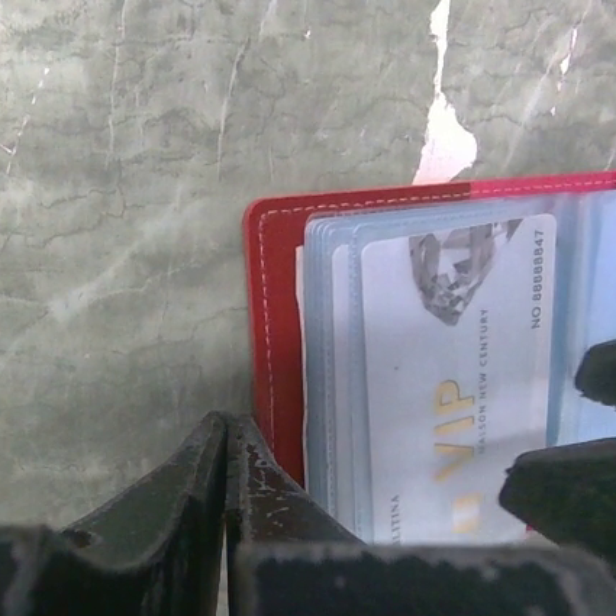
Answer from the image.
- Does reaching the white credit card @ <455, 283> mean moving the hand left or right? Tell me briefly.
- right
- How much more must the gripper move forward for its fingers to be level with the white credit card @ <455, 283>? [mm] Tell me briefly.
- 23 mm or so.
